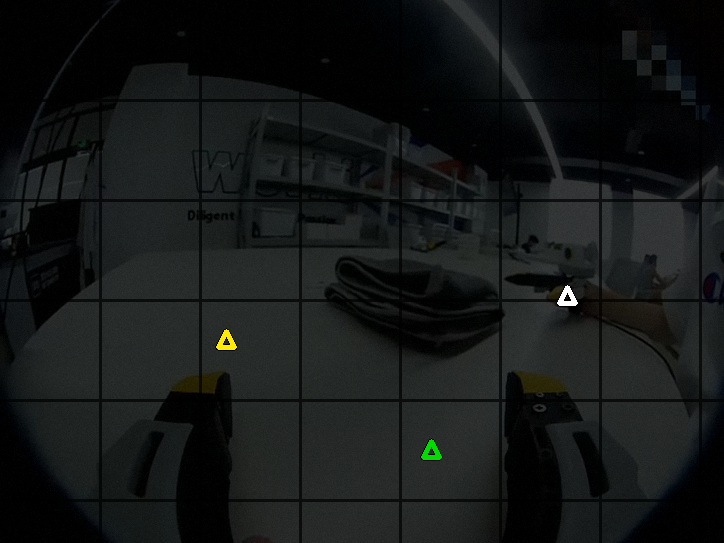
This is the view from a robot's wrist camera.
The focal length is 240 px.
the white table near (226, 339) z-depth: 19 centimetres
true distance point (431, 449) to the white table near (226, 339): 19 centimetres
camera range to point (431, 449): 10 centimetres
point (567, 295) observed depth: 27 centimetres
